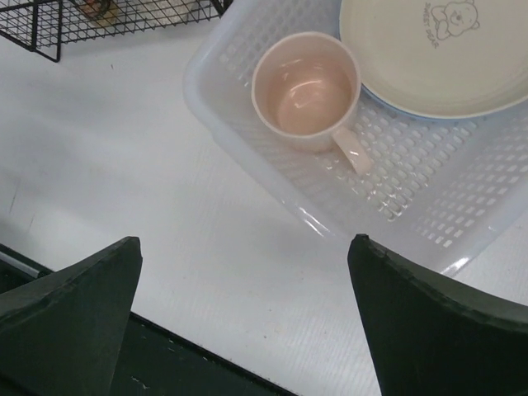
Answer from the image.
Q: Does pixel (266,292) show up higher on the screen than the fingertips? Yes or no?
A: No.
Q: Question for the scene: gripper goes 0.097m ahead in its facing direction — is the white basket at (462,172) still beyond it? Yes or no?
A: yes
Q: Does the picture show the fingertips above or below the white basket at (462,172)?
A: The fingertips appear below the white basket at (462,172) in the picture.
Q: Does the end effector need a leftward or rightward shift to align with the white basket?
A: Pretty sure it's right.
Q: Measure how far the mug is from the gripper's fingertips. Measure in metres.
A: My estimate: 0.275m.
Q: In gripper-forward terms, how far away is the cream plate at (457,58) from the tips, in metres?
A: That'd be 0.230m.
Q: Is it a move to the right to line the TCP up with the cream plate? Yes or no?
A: yes
